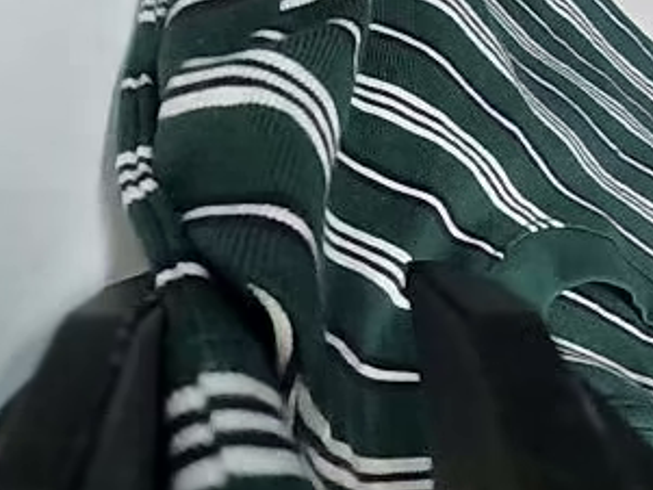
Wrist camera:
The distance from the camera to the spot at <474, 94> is 19 cm.
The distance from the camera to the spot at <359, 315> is 12 cm.
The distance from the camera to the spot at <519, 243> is 18 cm.
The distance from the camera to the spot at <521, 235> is 18 cm.
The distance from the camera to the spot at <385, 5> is 17 cm.
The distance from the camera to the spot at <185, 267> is 9 cm.
